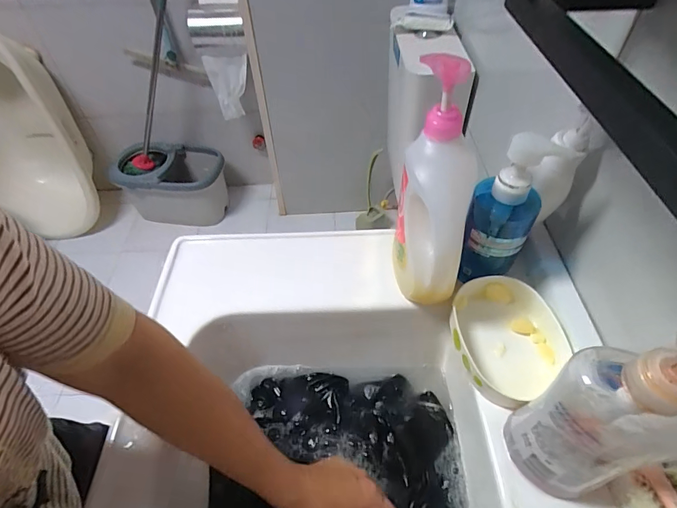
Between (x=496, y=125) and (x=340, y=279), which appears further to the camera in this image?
(x=496, y=125)

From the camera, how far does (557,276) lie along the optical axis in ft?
1.506

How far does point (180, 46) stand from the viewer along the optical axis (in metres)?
1.514

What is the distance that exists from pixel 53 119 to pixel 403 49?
140.1cm

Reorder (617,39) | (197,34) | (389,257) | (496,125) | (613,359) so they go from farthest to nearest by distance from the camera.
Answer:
(197,34), (496,125), (389,257), (617,39), (613,359)

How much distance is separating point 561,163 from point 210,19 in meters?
1.375

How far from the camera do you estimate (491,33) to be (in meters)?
0.749

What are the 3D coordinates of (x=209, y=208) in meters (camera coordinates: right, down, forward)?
(-0.581, -0.204, 1.778)

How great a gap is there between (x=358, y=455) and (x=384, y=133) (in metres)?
1.227

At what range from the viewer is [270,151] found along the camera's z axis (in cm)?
185.3

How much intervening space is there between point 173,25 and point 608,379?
170.6 centimetres

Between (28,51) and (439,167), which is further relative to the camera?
(28,51)

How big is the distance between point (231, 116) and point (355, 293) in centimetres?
134.8

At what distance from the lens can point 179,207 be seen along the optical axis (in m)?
1.787

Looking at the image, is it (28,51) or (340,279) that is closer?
(340,279)

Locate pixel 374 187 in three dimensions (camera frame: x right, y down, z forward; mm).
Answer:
(167, -308, 1820)

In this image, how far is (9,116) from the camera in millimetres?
1471

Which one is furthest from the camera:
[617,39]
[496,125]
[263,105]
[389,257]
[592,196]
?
[263,105]

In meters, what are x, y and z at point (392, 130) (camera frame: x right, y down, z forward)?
(0.192, -0.445, 1.418)

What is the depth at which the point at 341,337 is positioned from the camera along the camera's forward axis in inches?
19.65

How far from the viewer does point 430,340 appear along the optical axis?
0.487m

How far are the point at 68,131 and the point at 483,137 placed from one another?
158.4 centimetres

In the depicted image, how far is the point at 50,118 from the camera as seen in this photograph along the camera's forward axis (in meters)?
1.501
